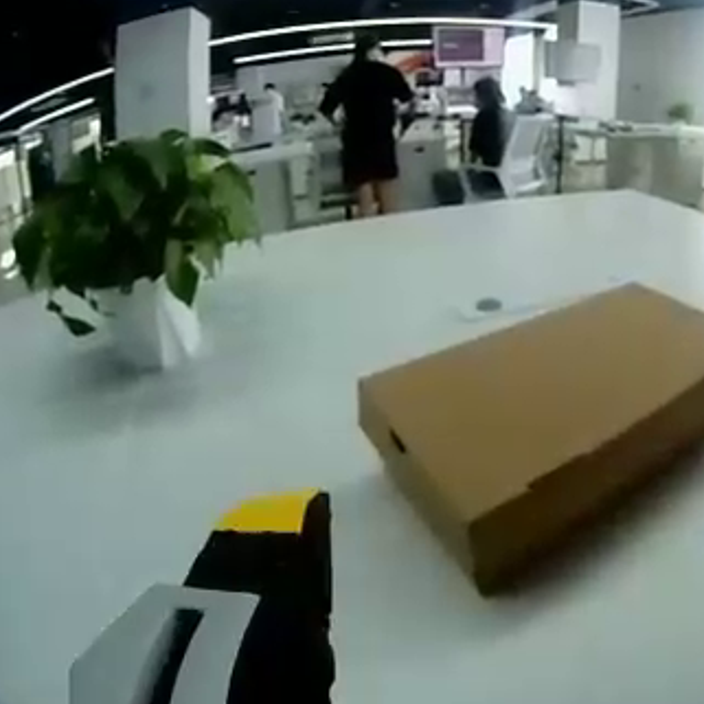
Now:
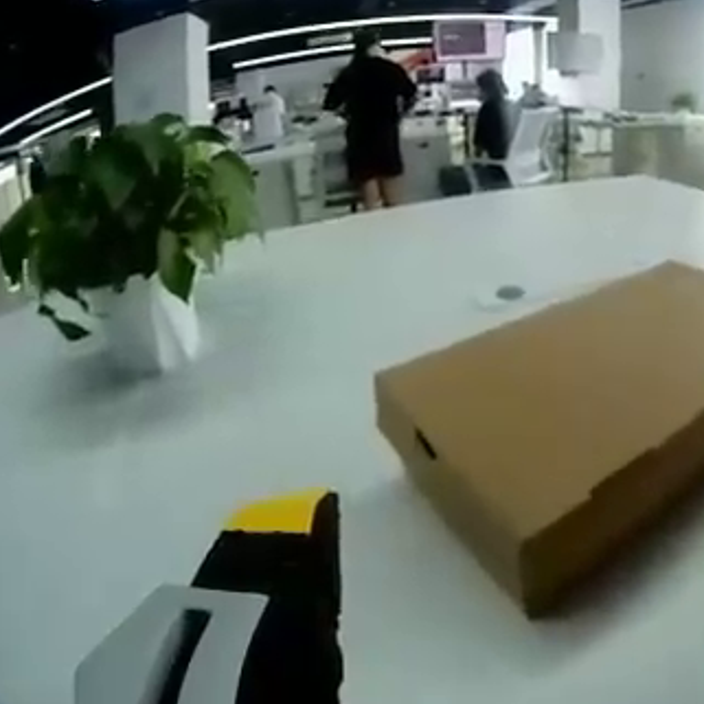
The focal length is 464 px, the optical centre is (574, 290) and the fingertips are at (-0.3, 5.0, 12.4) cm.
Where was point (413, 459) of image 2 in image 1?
[389, 455]
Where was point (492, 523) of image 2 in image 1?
[451, 510]
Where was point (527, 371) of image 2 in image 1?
[492, 381]
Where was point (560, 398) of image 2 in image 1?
[518, 405]
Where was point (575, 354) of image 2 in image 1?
[536, 367]
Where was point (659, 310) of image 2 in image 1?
[616, 329]
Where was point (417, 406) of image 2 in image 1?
[393, 409]
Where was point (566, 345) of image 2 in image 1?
[533, 359]
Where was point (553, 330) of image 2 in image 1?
[522, 344]
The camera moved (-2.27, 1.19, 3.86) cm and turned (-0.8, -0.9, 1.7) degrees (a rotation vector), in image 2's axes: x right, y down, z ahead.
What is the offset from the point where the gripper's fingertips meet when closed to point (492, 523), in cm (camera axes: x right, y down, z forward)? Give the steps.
Same point in image 1: (451, 510)
Lens distortion: too large to triangulate
Depth by eye ≈ 18.6 cm
Right of the camera ≈ -3.7 cm
Down from the camera ≈ 10.4 cm
Offset = (right, down, depth) − fingertips = (-3.7, 10.4, 18.6) − (-0.3, 5.0, 12.4) = (-3.4, 5.4, 6.2) cm
Between the fingers? no
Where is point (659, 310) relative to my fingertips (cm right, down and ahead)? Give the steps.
Same point in image 1: (616, 329)
Lens distortion: small
Without the rotation = (616, 329) rotated by (0.8, 0.9, -1.7) degrees = (624, 321)
Shift in x = 624 − 659 = -35 px
Pixels from centre = 624 − 574 = 50 px
Depth = (focal length × move right − pixels from centre × move ahead) / shift = (464 × (-2.27) − 50 × 3.86) / (-35) = (-1053.28 − 193) / (-35) = -1246.28 / (-35) = 35.6 cm
Right of the camera = (x − centre x) × depth / focal length = (659 − 574) × 35.6 / 464 = 6.5 cm
Down from the camera = (y − centre y) × depth / focal length = (310 − 290) × 35.6 / 464 = 1.5 cm
Offset = (right, down, depth) − fingertips = (6.5, 1.5, 35.6) − (-0.3, 5.0, 12.4) = (6.8, -3.5, 23.2) cm
Between the fingers? no
